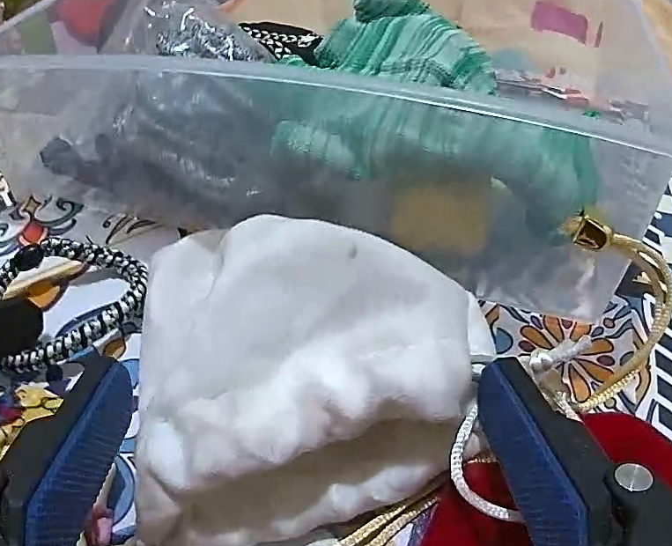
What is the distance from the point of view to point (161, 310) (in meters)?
0.13

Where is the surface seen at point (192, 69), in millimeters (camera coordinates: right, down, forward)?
(-40, -56, 141)

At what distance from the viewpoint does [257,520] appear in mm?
114

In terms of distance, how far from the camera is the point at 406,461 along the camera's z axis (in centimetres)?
11.2

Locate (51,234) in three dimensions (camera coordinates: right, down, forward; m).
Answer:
(-0.119, -0.015, 0.207)

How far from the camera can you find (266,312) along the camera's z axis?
0.377 feet

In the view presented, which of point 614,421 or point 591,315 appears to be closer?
point 614,421

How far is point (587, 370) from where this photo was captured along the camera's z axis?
15.5 cm

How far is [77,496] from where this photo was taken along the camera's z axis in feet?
0.26

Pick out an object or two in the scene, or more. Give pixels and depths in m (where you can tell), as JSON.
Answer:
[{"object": "white pouch", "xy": [307, 386], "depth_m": 0.107}, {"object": "clear bin", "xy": [625, 210]}]

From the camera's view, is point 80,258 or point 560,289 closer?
point 560,289

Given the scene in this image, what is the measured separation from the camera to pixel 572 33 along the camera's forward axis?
23.7 cm

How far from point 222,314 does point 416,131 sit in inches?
2.54

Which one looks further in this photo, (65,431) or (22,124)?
(22,124)

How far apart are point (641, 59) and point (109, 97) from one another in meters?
0.18

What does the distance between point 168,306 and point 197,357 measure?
2.2cm

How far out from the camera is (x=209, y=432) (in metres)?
0.10

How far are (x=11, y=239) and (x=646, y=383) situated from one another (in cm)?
24.9
